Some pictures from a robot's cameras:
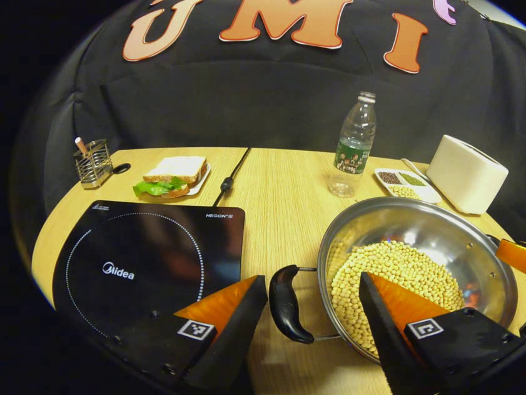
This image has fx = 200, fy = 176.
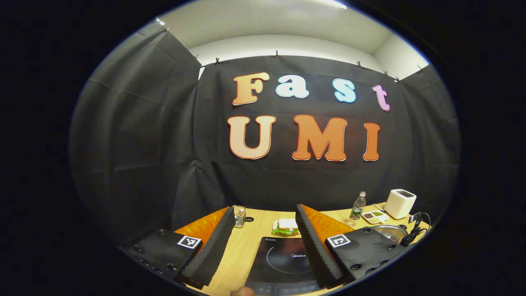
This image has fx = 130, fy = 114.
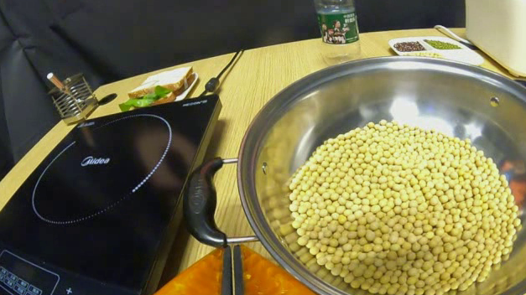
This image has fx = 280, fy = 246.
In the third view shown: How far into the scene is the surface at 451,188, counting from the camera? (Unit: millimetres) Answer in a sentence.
The camera is separated from the surface at 451,188 by 191 mm.
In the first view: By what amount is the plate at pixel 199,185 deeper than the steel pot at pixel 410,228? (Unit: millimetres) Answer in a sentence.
The plate at pixel 199,185 is farther from the camera than the steel pot at pixel 410,228 by 150 mm.
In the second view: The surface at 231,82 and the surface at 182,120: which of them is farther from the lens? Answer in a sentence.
In terms of distance to the camera, between the surface at 231,82 and the surface at 182,120 the larger belongs to the surface at 231,82.
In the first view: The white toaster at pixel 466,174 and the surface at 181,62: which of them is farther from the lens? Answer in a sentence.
Of the white toaster at pixel 466,174 and the surface at 181,62, the one sitting further away is the surface at 181,62.
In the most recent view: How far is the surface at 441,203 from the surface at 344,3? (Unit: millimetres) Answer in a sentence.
From the surface at 441,203 to the surface at 344,3 it is 319 mm.
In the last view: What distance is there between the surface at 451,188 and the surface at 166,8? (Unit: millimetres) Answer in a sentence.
Going straight from the surface at 451,188 to the surface at 166,8 covers 728 mm.
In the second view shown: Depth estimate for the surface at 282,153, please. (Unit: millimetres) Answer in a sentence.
The distance from the camera to the surface at 282,153 comes out to 788 mm.
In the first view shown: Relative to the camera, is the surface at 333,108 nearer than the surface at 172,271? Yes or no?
No.
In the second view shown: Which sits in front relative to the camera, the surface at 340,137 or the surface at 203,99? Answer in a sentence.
When the surface at 340,137 and the surface at 203,99 are compared by distance to the camera, the closer is the surface at 340,137.
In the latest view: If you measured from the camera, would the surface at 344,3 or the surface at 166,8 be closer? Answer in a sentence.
Between the surface at 344,3 and the surface at 166,8, the one that comes first in depth is the surface at 344,3.
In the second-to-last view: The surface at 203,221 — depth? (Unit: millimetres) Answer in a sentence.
From the lens, the surface at 203,221 is about 99 mm away.
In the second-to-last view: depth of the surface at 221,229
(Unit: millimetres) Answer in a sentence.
Measured from the camera, the surface at 221,229 is 90 mm away.
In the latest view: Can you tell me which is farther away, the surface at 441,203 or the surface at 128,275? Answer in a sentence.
Comparing how far the surface at 441,203 and the surface at 128,275 are from the camera, the farther is the surface at 441,203.
